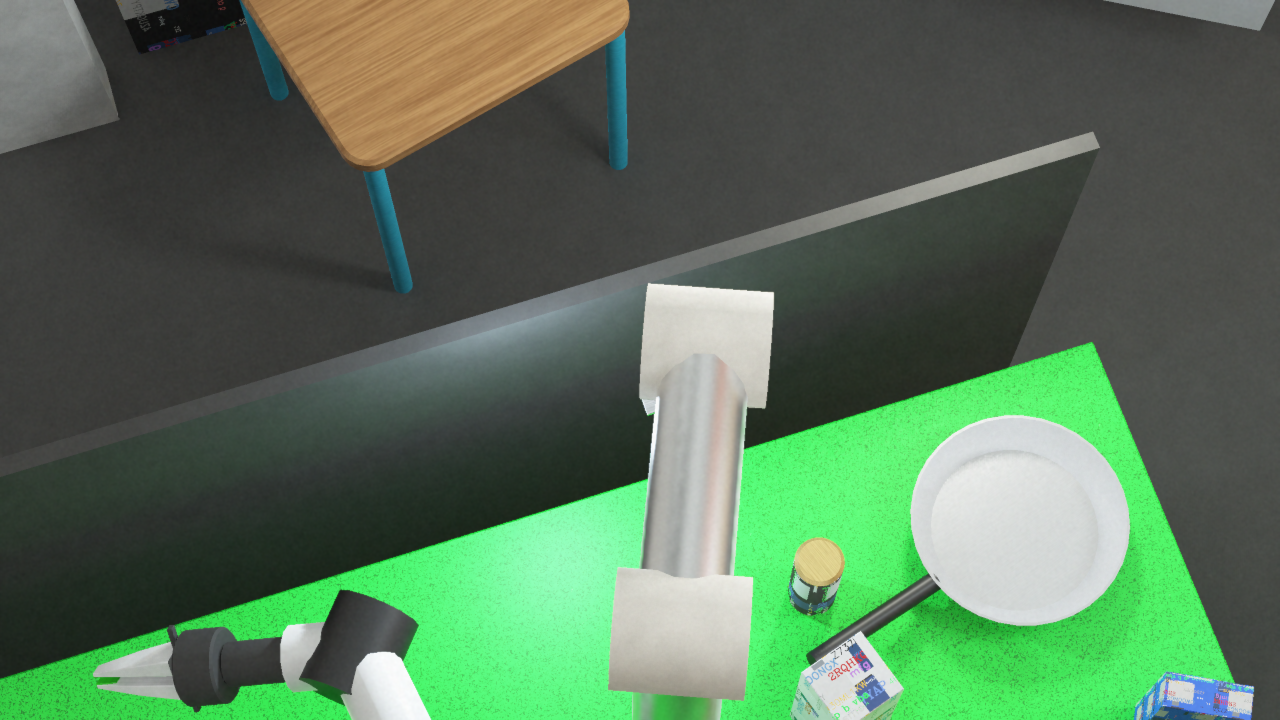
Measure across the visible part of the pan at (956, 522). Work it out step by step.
True size: about 18.9 cm
Endpoints: (942, 443), (972, 611)
Size in the image = sqrt((972 - 942)^2 + (611 - 443)^2) = 171 px
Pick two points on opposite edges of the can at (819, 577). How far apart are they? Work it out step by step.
True size: about 5.0 cm
Endpoints: (792, 570), (839, 582)
Size in the image = sqrt((839 - 792)^2 + (582 - 570)^2) = 49 px
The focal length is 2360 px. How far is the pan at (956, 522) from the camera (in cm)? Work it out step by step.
Depth = focal length * true size / size in the image = 2360 * 18.9 / 171 = 260.8 cm
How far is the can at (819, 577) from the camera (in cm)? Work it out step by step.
Depth = focal length * true size / size in the image = 2360 * 5.0 / 49 = 240.8 cm
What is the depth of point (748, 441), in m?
3.076
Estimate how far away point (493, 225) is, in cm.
356.0
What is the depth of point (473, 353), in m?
2.481
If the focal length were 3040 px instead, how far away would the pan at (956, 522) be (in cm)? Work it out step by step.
Depth = focal length * true size / size in the image = 3040 * 18.9 / 171 = 336.0 cm
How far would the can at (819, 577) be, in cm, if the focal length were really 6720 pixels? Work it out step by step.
Depth = focal length * true size / size in the image = 6720 * 5.0 / 49 = 685.7 cm
